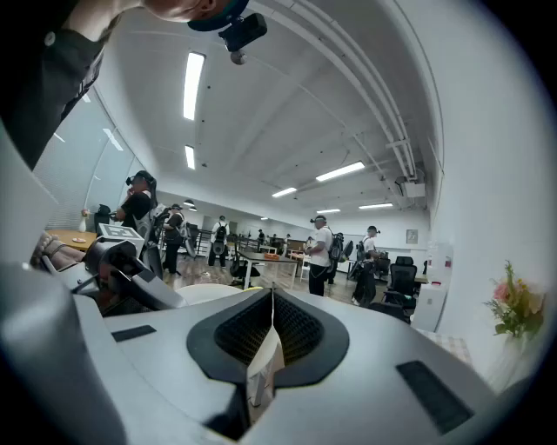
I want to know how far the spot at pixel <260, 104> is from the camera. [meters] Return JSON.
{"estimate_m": 1.882}
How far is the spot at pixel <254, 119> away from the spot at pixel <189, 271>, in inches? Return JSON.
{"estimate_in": 134.0}
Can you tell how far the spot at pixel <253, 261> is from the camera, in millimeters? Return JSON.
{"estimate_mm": 2068}
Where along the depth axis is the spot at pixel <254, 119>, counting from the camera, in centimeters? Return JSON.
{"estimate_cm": 220.4}
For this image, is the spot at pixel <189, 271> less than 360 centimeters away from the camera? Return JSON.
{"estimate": true}
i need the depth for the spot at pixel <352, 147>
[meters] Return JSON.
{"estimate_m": 2.269}
